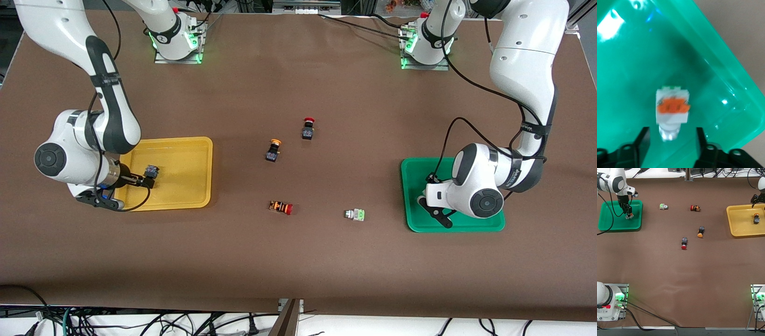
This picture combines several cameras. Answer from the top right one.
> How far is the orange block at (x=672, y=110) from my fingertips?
Around 2.8 centimeters.
